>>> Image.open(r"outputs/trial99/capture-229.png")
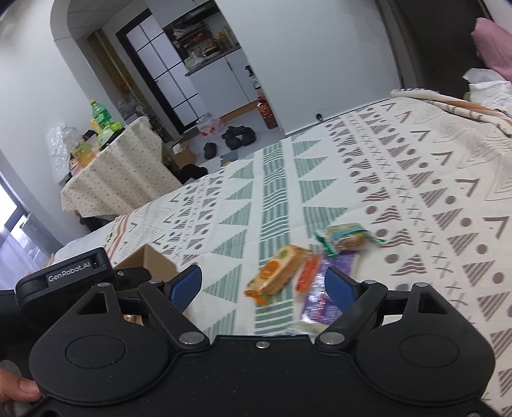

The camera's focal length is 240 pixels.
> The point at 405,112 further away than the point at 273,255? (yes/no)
Yes
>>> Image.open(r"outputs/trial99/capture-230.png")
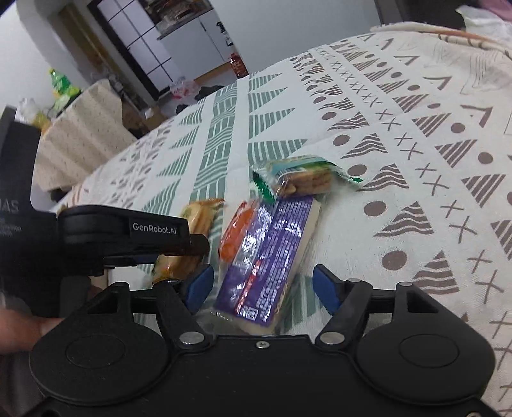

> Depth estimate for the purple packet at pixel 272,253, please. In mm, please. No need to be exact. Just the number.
150
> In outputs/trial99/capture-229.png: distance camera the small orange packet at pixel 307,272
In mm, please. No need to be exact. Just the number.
280
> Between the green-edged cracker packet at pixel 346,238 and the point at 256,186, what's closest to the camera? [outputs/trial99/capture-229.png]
green-edged cracker packet at pixel 346,238
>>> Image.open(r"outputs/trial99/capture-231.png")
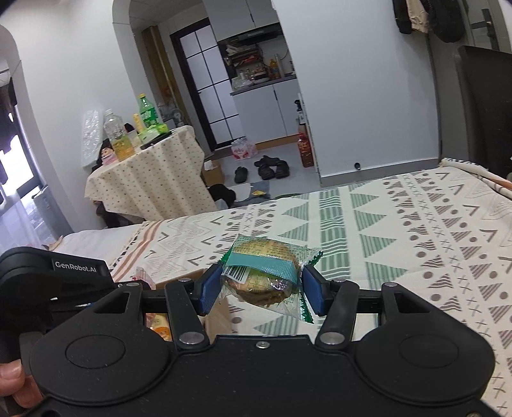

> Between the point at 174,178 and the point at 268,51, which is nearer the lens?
point at 174,178
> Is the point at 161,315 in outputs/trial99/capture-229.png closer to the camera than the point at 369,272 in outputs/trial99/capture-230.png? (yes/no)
Yes
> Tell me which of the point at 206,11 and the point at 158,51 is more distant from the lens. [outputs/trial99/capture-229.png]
point at 158,51
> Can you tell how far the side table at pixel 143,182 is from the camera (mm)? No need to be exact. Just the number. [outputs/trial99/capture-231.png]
856
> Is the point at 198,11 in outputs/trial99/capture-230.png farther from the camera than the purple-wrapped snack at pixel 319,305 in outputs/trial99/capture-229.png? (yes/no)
Yes
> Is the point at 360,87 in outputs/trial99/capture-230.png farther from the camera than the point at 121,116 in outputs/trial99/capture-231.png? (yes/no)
No
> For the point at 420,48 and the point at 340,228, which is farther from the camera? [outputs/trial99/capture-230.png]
point at 420,48
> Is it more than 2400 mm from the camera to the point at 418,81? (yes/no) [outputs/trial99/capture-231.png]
No
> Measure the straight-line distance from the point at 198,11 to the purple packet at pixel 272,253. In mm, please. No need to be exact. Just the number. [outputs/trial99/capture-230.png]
2884
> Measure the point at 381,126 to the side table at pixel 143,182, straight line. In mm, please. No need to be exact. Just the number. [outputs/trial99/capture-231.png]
1372
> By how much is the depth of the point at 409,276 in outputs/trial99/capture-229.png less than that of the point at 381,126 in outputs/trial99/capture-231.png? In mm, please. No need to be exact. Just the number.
1086
